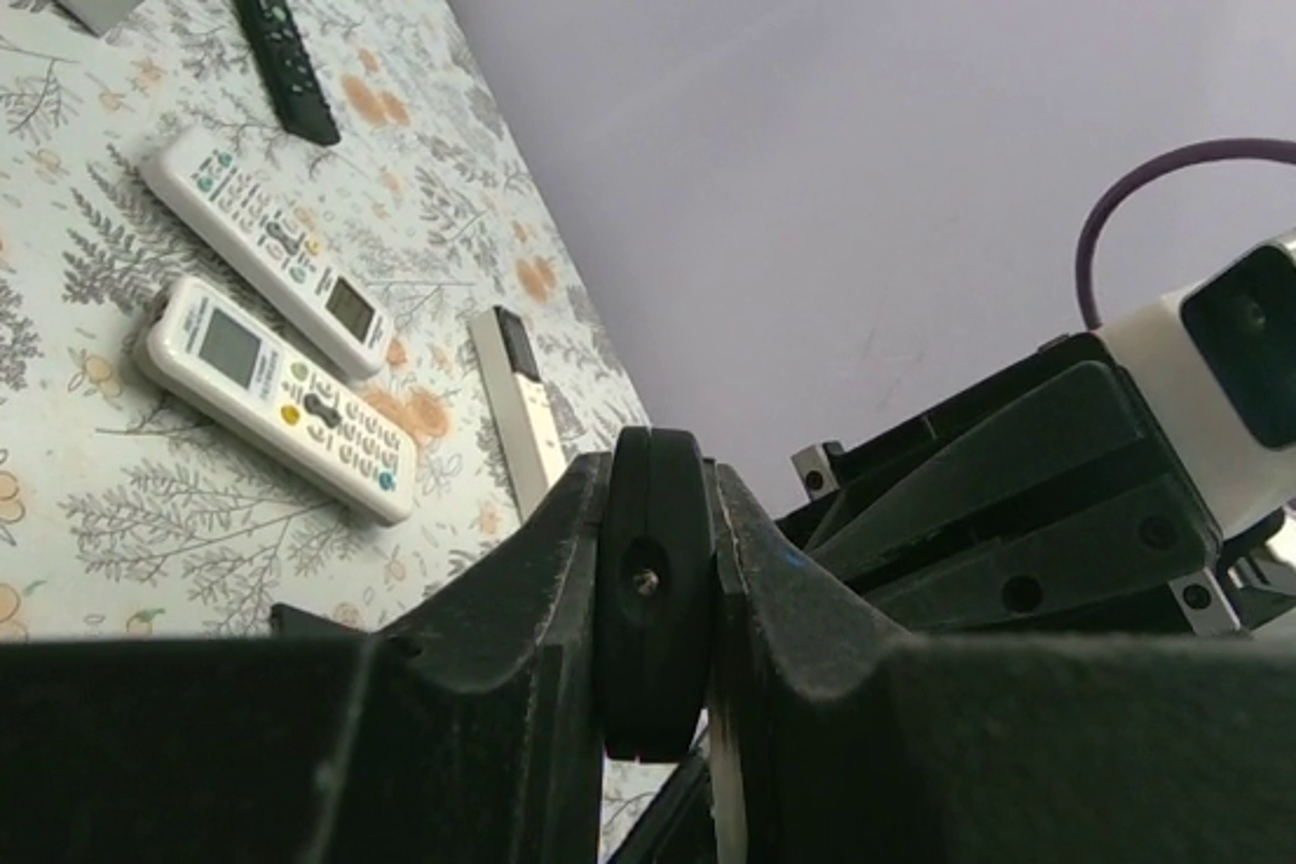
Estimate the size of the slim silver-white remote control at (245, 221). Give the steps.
Real size ~ 12.8 cm
Endpoints: (167, 147), (384, 354)
Size in the image = sqrt((384 - 167)**2 + (354 - 147)**2) = 300 px
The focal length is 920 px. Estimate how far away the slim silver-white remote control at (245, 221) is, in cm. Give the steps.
Distance from the camera = focal length * real size / size in the image = 920 * 12.8 / 300 = 39.3 cm
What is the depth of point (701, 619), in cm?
9.7
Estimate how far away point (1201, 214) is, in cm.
71.6
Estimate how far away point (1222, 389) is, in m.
0.22
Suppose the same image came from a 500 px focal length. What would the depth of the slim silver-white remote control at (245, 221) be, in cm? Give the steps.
Distance from the camera = focal length * real size / size in the image = 500 * 12.8 / 300 = 21.3 cm
